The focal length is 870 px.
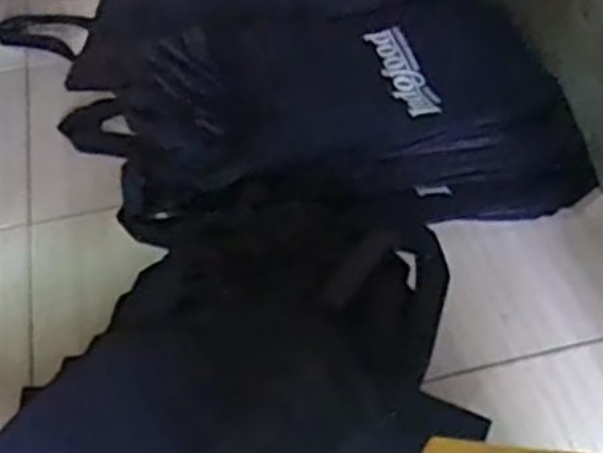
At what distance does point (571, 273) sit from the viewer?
1115mm

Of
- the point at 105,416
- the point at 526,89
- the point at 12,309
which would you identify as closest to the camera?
the point at 105,416

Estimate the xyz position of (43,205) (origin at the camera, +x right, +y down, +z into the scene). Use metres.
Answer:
(-0.373, -0.030, 1.259)

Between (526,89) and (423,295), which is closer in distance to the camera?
(423,295)

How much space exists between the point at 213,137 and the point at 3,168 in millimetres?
384

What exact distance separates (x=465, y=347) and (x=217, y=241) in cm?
31.8

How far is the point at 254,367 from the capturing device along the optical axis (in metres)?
0.87

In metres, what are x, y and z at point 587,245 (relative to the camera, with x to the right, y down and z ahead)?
(0.381, 0.026, 1.148)

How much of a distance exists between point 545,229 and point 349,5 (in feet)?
1.62

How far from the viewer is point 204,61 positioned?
1.16 meters

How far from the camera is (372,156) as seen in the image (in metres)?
1.17

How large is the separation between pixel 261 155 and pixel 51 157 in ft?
1.25

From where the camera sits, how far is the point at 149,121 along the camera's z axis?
1.18 m

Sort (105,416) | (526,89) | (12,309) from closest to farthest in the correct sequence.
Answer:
(105,416)
(12,309)
(526,89)

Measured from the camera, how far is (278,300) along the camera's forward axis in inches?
36.13

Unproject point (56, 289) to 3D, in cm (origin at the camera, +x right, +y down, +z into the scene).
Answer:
(-32.0, 8.2, 113.7)

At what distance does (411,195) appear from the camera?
1.16m

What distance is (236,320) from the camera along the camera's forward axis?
2.977 feet

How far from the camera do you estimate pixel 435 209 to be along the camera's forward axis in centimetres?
115.8

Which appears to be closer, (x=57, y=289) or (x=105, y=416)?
(x=105, y=416)

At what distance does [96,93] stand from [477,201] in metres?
0.67

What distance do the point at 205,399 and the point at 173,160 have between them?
1.404ft

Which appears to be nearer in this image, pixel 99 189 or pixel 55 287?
pixel 55 287
